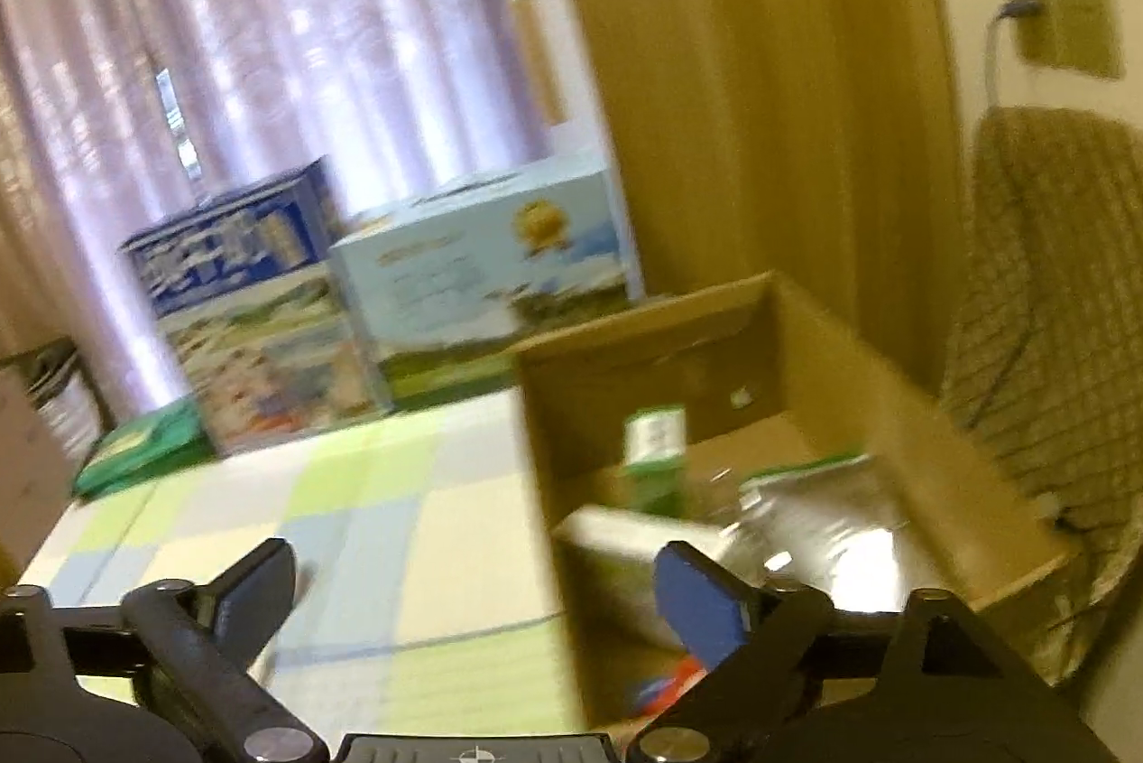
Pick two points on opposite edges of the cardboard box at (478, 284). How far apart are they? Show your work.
Real span ~ 27.4 cm
Endpoints: (363, 331), (618, 229)
Span in the image = sqrt((618 - 363)**2 + (331 - 229)**2) = 275 px
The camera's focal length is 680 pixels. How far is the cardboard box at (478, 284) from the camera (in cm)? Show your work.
Depth = focal length * real span / span in the image = 680 * 27.4 / 275 = 67.8 cm
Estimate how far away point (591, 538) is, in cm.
36.7
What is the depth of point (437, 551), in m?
0.528
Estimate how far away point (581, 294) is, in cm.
65.8
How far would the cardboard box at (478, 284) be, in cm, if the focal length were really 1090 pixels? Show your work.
Depth = focal length * real span / span in the image = 1090 * 27.4 / 275 = 108.6 cm
